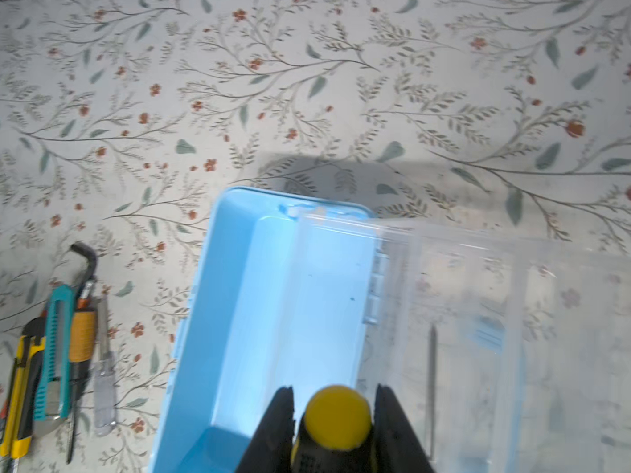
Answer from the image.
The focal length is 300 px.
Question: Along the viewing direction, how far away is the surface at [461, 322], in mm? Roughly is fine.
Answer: Estimated at 271 mm.

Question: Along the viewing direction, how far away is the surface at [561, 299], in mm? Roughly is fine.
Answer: Estimated at 251 mm.

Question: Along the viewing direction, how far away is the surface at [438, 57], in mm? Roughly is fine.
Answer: Estimated at 316 mm.

